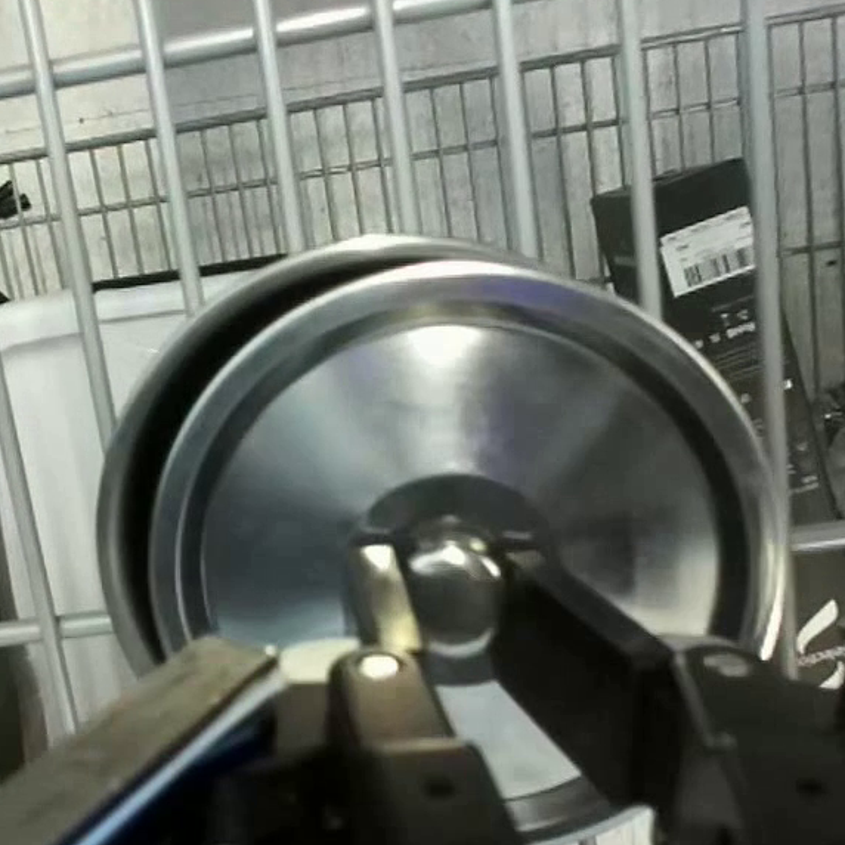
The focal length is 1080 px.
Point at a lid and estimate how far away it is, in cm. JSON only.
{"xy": [458, 401], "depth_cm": 17.7}
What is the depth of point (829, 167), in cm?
74.0
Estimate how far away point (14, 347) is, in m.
0.627
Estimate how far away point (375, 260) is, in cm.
17.9
